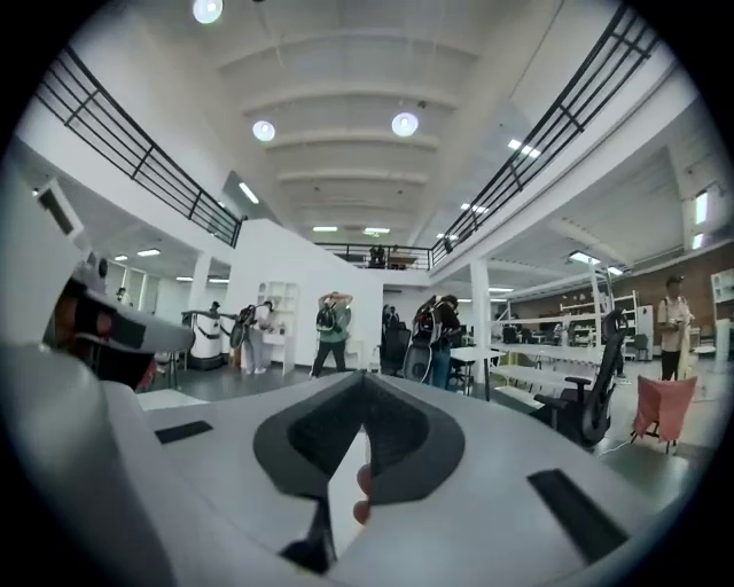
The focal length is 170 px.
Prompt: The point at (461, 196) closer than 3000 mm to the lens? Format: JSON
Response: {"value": false}

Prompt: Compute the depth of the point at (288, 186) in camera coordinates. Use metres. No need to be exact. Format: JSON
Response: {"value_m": 5.87}

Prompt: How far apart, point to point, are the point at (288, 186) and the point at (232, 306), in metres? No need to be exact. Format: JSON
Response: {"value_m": 5.05}

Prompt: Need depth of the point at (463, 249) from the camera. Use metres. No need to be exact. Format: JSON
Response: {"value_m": 3.29}

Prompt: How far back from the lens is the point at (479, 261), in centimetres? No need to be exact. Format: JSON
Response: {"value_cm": 302}

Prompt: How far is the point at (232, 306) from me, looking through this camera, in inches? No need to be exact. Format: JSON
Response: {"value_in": 140}

